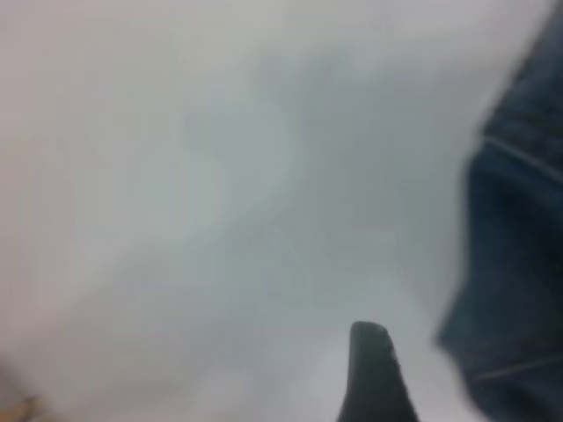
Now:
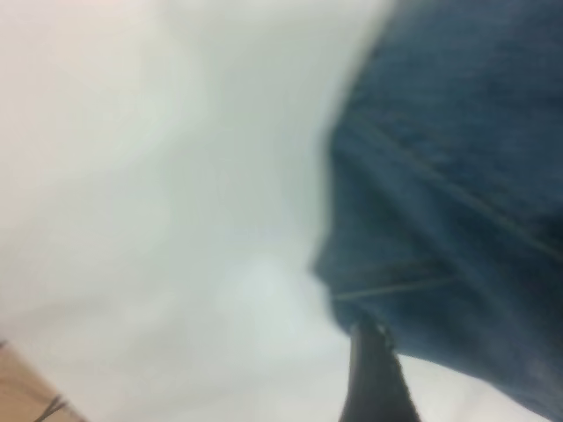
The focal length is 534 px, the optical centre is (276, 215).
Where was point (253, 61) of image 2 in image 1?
[337, 108]
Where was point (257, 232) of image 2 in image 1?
[350, 298]
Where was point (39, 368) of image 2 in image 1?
out of view
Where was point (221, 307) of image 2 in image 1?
[312, 386]
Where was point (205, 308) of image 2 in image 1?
[294, 387]
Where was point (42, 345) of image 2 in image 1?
out of view
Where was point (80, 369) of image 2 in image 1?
out of view
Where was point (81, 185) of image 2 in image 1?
[152, 256]
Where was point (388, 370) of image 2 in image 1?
on the gripper
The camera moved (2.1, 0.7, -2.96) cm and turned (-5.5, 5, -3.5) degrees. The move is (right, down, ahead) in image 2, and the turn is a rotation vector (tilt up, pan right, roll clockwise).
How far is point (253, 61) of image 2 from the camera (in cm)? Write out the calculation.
Same point in image 1: (337, 108)
Lens distortion: small
Corrected for the turn = (337, 108) rotated by (5.5, -5, 3.5) degrees = (299, 57)
Disparity in x = 299 - 253 = 46 px
Pixels from centre = 299 - 276 = 23 px
Depth = (focal length × move right - pixels from centre × move ahead) / disparity = (534 × 2.1 - 23 × (-2.96)) / 46 = (1121.4 - (-68.08)) / 46 = 1189.48 / 46 = 25.9 cm
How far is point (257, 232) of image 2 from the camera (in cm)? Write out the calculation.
Same point in image 1: (350, 298)
Lens distortion: small
Corrected for the turn = (350, 298) rotated by (5.5, -5, 3.5) degrees = (299, 249)
Disparity in x = 299 - 257 = 42 px
Pixels from centre = 299 - 276 = 23 px
Depth = (focal length × move right - pixels from centre × move ahead) / disparity = (534 × 2.1 - 23 × (-2.96)) / 42 = (1121.4 - (-68.08)) / 42 = 1189.48 / 42 = 28.3 cm
